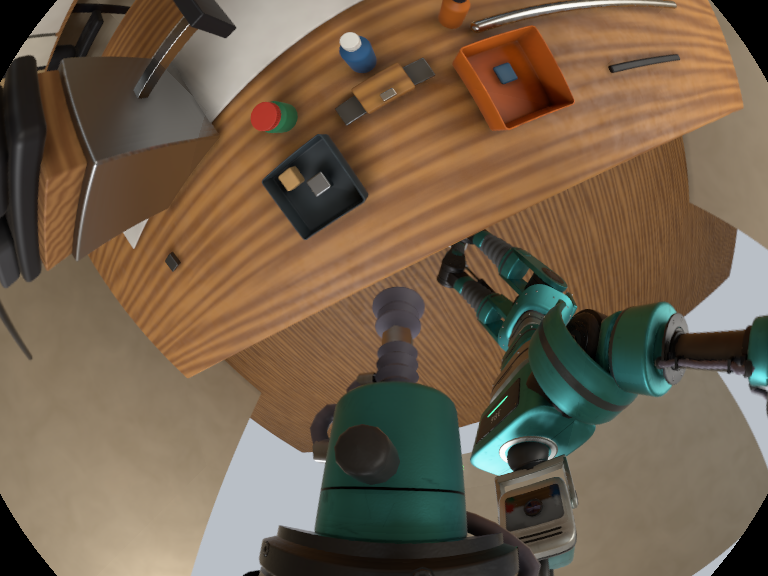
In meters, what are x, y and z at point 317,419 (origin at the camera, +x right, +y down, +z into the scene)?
(-0.023, 0.045, 0.081)

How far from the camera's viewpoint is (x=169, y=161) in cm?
36.5

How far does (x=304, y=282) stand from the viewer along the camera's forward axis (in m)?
0.659

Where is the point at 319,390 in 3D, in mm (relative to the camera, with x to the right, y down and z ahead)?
(-599, 952, 2264)

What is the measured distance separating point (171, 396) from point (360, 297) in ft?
6.020

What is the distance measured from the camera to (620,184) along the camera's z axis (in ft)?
3.468

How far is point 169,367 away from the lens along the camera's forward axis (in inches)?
65.06

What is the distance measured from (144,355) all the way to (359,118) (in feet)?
7.743

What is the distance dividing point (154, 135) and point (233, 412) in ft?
8.209

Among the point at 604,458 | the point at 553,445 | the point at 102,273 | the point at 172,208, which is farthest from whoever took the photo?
the point at 604,458

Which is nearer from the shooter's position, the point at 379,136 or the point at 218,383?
the point at 379,136

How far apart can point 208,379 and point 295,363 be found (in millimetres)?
913

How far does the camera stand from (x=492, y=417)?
0.394 meters

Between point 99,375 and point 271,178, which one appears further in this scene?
point 99,375

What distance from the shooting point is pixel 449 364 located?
1.923 metres

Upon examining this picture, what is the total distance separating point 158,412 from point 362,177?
2311 millimetres

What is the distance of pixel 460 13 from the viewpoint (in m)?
0.251

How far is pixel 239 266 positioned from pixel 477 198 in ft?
2.058

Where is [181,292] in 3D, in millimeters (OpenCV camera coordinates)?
(-709, 16, 729)

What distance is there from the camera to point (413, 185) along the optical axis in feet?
1.668

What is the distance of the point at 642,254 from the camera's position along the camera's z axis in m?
1.254

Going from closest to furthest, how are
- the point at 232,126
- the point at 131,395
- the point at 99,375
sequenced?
the point at 232,126 < the point at 99,375 < the point at 131,395

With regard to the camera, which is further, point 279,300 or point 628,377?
point 279,300
